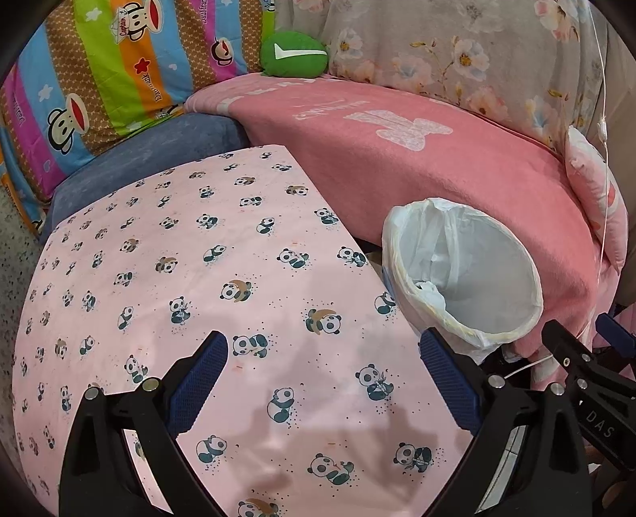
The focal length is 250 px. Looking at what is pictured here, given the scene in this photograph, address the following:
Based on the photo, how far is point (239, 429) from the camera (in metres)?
0.165

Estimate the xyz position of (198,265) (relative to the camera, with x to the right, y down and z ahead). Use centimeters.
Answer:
(-14.7, 0.9, 27.9)

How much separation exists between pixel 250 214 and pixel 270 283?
127 mm

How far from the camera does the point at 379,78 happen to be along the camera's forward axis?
2.948 ft

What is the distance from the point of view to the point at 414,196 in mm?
423

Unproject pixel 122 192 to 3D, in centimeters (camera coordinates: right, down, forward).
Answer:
(-43.3, -14.7, 40.7)

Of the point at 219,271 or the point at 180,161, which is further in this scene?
the point at 180,161

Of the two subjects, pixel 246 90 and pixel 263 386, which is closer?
pixel 263 386

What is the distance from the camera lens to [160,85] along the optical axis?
65.4cm

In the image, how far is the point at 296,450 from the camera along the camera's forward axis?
0.511ft

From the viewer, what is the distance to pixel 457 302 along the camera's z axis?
0.448 m

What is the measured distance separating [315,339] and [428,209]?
257mm

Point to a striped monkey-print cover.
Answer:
(98,78)

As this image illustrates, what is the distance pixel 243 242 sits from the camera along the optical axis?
306 mm

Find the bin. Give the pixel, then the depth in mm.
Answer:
[463,279], 420 mm

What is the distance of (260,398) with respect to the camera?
18.6cm

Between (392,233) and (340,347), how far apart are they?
0.153 meters

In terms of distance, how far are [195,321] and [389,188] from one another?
0.398 metres

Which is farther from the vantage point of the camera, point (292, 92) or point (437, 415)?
point (292, 92)
